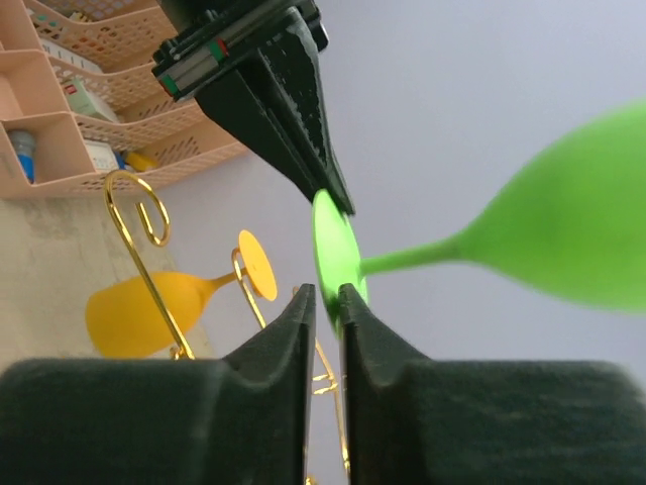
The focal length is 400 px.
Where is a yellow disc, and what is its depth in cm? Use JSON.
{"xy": [254, 258], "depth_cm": 39.5}
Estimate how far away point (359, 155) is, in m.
0.747
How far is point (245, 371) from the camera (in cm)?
7.2
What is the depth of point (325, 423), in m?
0.837
